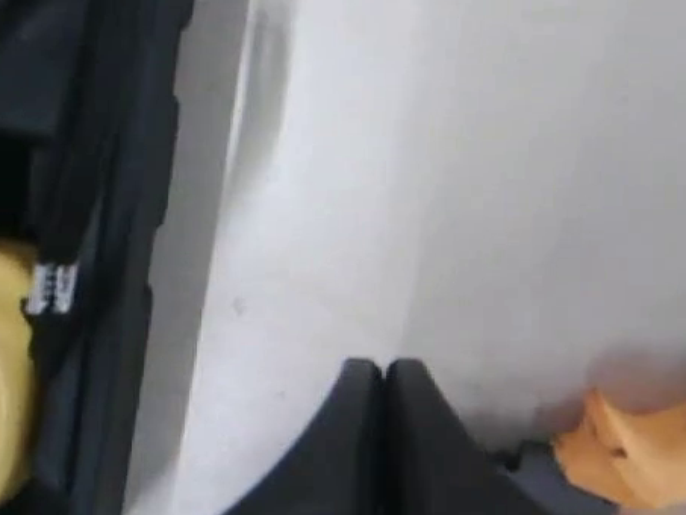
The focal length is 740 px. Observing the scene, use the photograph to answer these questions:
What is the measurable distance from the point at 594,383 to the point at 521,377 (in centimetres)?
1.4

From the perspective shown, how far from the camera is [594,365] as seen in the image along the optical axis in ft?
0.493

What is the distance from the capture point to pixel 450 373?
15.4 cm

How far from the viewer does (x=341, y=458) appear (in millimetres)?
86

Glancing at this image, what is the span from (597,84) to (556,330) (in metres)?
0.049

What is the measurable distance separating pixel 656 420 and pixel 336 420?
0.074 meters

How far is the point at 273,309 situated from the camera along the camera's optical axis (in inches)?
6.16

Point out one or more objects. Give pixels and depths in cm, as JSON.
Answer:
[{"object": "orange pliers", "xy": [650, 447], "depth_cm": 13.5}]

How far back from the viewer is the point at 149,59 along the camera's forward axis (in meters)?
0.122

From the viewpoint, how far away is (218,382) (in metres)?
0.161

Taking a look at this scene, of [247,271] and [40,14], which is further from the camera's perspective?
[247,271]

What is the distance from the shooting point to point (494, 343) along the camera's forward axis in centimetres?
15.2

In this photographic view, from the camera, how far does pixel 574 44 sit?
0.462 ft

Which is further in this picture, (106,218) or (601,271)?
(601,271)

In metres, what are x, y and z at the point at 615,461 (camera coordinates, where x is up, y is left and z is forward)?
(-0.037, -0.050, 0.137)

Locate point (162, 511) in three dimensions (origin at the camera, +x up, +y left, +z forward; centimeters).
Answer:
(-5.5, 3.9, 16.7)

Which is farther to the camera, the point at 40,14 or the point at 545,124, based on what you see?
the point at 545,124

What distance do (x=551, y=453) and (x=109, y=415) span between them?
3.22 inches
